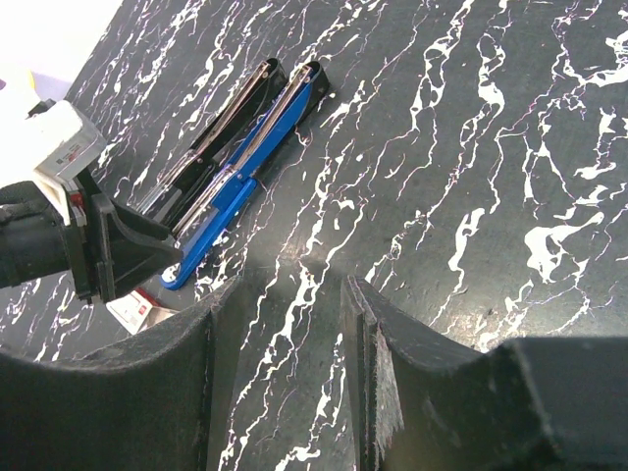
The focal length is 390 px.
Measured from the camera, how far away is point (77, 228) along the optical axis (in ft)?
0.902

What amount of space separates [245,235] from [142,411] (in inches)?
13.59

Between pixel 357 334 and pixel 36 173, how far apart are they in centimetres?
22.7

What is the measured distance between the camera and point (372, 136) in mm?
365

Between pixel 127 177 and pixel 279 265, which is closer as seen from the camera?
pixel 279 265

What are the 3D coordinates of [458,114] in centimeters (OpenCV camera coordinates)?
(12.4, -10.7, 33.0)

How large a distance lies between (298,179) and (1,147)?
23.5 centimetres

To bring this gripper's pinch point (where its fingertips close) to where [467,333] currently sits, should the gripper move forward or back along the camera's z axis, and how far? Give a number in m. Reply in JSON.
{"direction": "forward", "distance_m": 0.119}

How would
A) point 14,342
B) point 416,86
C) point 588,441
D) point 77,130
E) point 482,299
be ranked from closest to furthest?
point 588,441, point 77,130, point 482,299, point 416,86, point 14,342

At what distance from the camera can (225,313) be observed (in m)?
0.117

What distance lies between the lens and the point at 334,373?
304mm

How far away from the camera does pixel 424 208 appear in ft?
1.034

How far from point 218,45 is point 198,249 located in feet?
1.053

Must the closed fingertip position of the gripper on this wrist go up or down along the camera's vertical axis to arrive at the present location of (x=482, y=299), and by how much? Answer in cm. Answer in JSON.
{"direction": "down", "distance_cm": 2.6}

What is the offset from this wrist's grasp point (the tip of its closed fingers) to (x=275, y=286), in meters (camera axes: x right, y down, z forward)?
(-0.029, 0.027, 0.210)

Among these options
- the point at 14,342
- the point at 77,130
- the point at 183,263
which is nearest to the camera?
the point at 77,130

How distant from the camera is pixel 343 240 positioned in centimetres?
34.1

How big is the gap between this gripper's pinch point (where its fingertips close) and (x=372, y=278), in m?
0.177

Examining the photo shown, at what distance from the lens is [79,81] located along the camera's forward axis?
745 mm

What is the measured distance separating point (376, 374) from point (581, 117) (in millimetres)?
289

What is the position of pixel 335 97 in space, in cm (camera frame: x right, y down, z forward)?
(2.1, -14.9, 40.6)

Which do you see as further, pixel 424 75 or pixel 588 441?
pixel 424 75

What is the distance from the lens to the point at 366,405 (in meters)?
0.107

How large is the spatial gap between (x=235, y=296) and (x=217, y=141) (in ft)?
1.125

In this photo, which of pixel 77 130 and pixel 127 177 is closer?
pixel 77 130

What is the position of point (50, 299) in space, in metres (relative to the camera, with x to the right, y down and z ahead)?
(-0.370, 0.085, 0.534)

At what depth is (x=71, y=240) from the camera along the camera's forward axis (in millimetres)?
277
